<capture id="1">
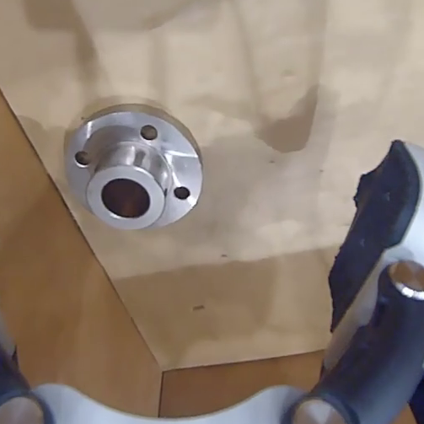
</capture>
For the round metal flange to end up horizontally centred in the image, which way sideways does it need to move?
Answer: Right
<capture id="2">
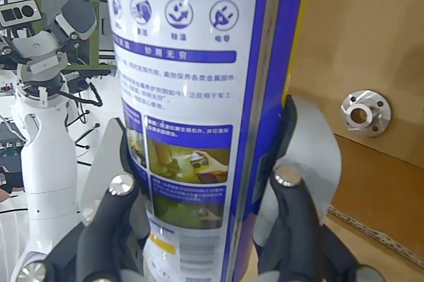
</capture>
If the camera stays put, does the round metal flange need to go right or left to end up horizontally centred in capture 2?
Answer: Left
